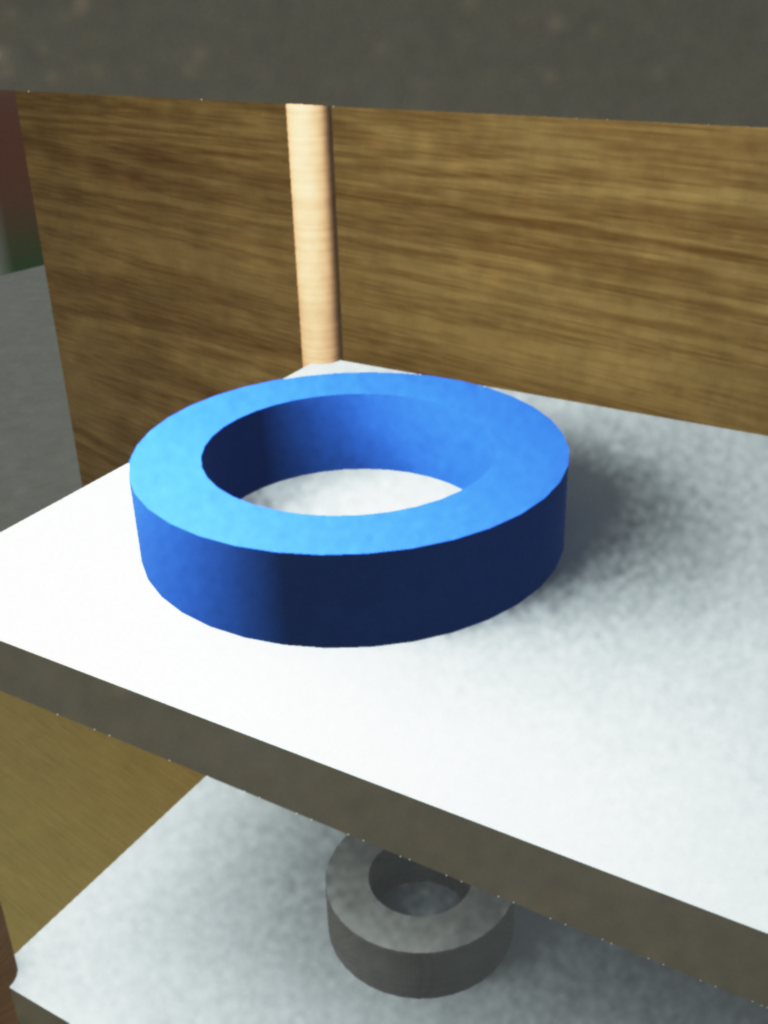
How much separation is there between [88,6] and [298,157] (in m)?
0.22

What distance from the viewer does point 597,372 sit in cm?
85.7

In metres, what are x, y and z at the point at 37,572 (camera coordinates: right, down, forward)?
(-0.088, 0.015, 0.278)

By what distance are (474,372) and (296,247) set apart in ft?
1.83

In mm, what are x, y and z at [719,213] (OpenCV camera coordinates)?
(228, -203, 744)

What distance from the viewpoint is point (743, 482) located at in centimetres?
31.2

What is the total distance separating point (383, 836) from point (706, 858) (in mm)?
60

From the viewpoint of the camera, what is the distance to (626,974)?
326 mm

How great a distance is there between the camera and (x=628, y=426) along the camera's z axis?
0.35 metres

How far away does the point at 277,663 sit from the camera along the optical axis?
240mm

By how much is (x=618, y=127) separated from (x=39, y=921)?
2.187 feet

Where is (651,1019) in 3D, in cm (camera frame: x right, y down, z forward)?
(7.6, 14.5, 31.2)

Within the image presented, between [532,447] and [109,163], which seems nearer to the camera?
[532,447]

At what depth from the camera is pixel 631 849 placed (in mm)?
188

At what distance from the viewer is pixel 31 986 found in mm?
328

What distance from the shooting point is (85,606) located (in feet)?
0.86

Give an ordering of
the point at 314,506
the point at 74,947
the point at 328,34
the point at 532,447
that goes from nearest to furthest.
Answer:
1. the point at 328,34
2. the point at 532,447
3. the point at 314,506
4. the point at 74,947

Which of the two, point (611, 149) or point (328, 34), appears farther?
point (611, 149)

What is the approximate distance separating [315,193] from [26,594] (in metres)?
0.18

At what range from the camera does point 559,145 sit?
80.7 centimetres

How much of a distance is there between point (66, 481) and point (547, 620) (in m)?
2.87

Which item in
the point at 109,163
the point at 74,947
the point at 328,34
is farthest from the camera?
the point at 109,163
